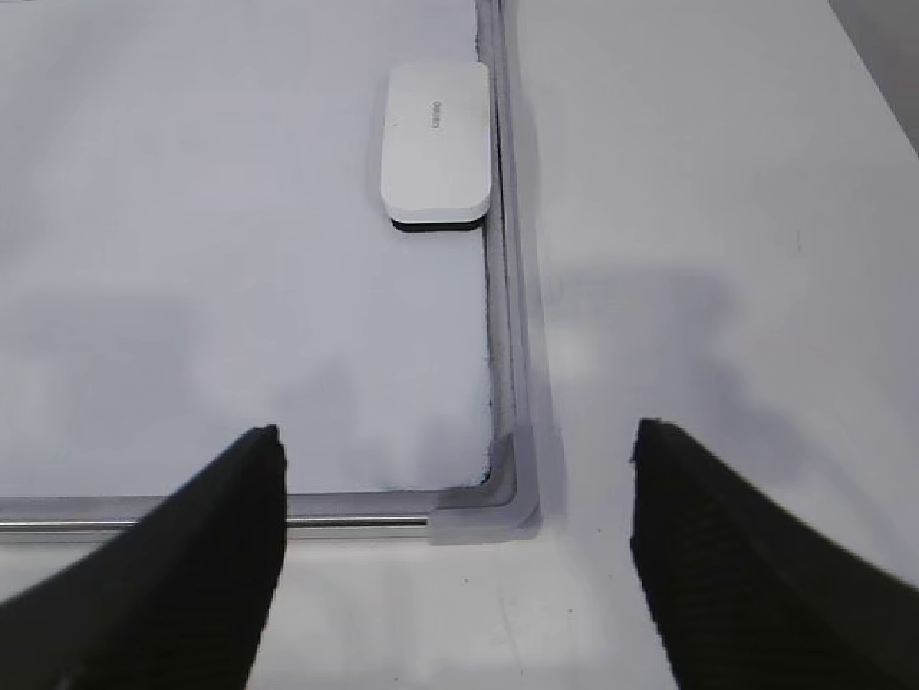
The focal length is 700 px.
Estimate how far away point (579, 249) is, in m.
0.392
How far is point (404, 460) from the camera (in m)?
0.317
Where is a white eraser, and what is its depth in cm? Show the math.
Pixel: (435, 171)
Edge pixels: (382, 146), (490, 146)
Span in the image = 490 - 382 = 108 px
Actual span ≈ 6.0 cm
Distance from the camera = focal length * actual span / span in the image = 700 * 6.0 / 108 = 38.9 cm
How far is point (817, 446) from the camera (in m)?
0.320
